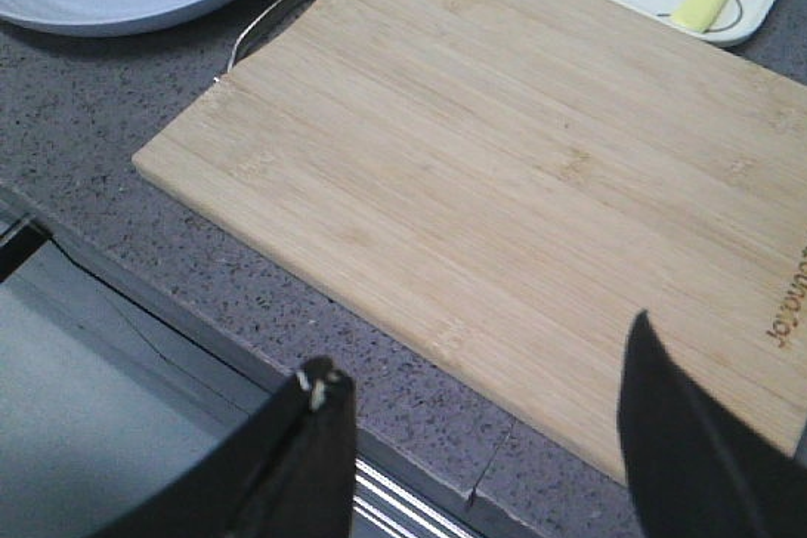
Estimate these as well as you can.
Operator check: the wooden cutting board at pixel (500, 163) left or right of TCP? Return JSON. -> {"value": "right"}
how far ahead along the gripper direction is the wooden cutting board at pixel (500, 163)
Report lengths in inches. Return JSON. -> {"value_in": 10.1}
